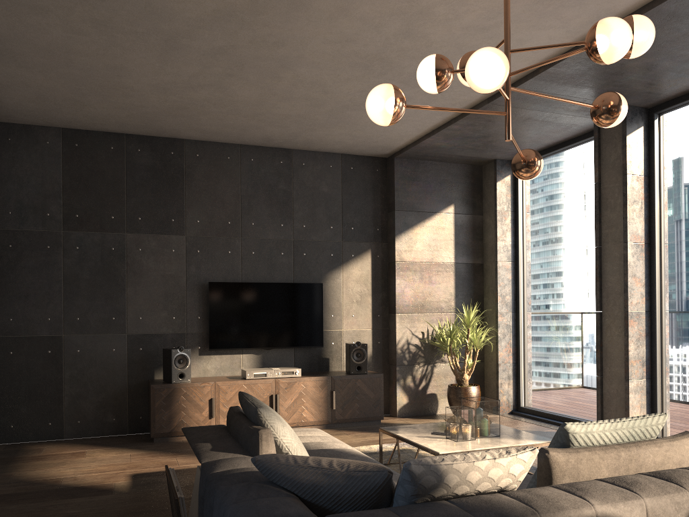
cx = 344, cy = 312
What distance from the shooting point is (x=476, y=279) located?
7.26 meters

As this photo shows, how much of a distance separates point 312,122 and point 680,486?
4.65m

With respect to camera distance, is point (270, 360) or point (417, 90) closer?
point (417, 90)

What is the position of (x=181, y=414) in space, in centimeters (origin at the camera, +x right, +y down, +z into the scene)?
(-156, 97, 570)

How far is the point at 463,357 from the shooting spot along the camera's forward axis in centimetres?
719

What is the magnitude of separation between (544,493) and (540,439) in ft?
7.41

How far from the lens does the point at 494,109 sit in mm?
5279

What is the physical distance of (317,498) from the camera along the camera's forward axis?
2.05m

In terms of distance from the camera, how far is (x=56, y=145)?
5.80 meters

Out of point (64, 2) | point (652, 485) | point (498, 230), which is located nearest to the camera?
point (652, 485)

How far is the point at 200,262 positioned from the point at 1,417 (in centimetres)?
240

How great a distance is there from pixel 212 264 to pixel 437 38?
337 cm

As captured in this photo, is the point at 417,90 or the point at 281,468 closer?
the point at 281,468

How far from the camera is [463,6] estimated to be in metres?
3.60

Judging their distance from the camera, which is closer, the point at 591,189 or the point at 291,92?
the point at 291,92

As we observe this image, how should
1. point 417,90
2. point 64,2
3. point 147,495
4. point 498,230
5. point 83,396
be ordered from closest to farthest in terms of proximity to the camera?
point 64,2 < point 147,495 < point 417,90 < point 83,396 < point 498,230

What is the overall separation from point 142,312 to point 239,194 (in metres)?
1.61

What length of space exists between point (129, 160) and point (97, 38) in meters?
2.16

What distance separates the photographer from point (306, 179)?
6.70 m

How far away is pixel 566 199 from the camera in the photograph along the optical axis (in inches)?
248

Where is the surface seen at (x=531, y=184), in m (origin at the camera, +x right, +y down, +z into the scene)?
(2.16, -1.48, 6.84)

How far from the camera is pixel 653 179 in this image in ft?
17.2

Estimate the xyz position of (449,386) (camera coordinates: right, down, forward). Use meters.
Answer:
(1.19, 0.83, 6.74)
